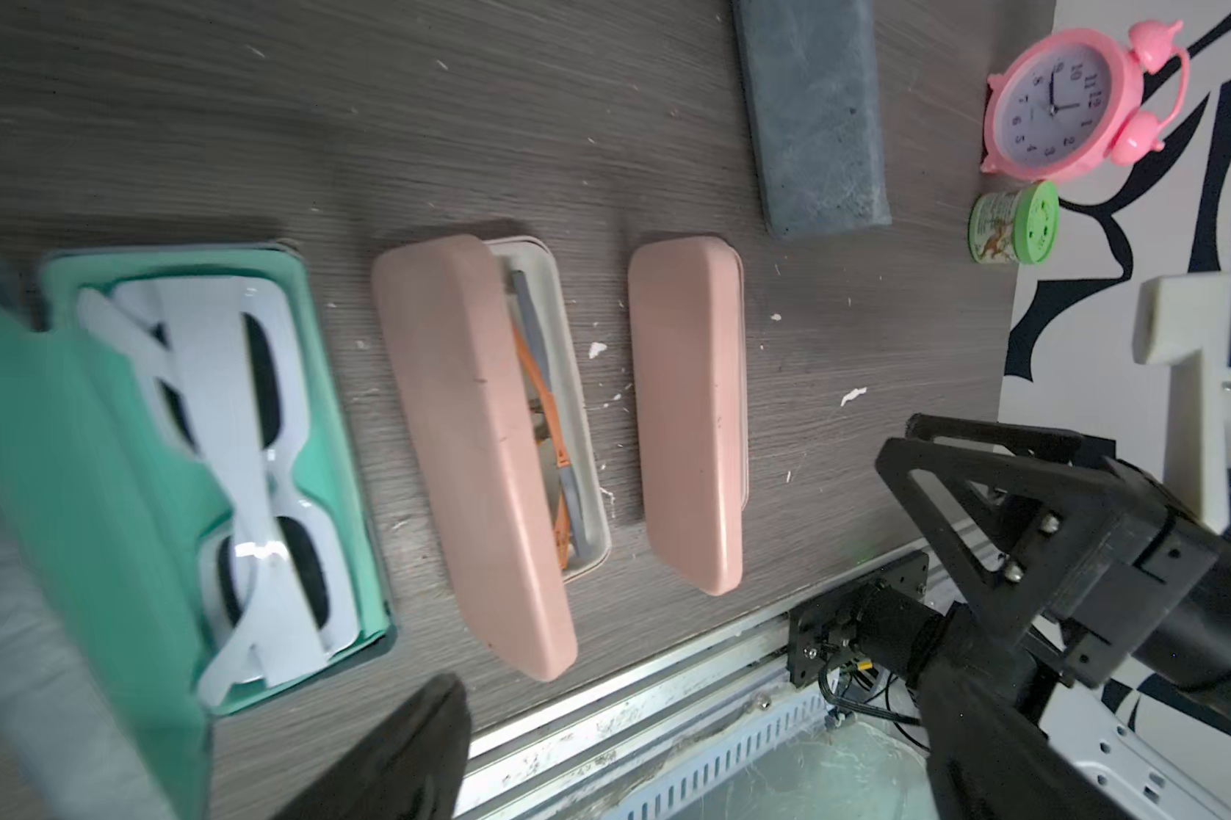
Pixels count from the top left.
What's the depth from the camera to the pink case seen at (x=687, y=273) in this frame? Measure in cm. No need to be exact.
About 22 centimeters.
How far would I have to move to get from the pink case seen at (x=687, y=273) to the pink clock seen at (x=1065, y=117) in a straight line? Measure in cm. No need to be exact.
42 centimeters or so.
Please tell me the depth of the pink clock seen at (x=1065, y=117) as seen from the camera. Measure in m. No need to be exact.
0.42 meters from the camera.
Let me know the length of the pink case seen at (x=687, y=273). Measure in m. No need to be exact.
Somewhere around 0.16 meters.
